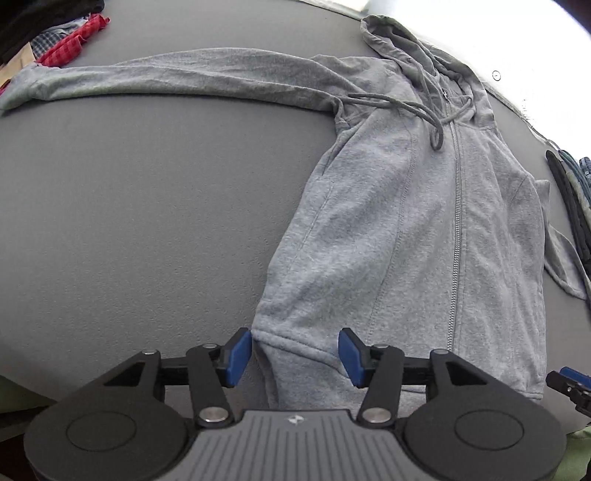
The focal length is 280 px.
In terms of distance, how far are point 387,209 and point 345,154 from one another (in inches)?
2.19

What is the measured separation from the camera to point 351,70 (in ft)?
0.873

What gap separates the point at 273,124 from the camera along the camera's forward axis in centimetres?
22.7

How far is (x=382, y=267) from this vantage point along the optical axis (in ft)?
0.566

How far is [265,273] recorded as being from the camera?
0.186 m

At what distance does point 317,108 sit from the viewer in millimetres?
241

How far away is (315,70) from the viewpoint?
23.6cm

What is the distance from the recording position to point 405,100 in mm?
255

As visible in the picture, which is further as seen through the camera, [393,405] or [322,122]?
[322,122]

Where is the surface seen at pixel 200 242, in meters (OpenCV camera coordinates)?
(-0.065, -0.019, 0.182)

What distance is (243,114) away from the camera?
0.223 metres

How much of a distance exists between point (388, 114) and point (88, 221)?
0.283 m

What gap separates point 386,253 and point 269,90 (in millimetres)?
189

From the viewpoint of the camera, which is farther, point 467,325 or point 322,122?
point 322,122

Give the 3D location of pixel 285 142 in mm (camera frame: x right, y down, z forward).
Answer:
(-8, -111, 223)

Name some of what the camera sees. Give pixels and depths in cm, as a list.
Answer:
- grey zip hoodie (399, 221): 18.9 cm
- dark grey table (148, 203): 18.1 cm

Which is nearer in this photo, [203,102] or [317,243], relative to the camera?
[317,243]

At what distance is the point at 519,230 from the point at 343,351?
0.998 ft
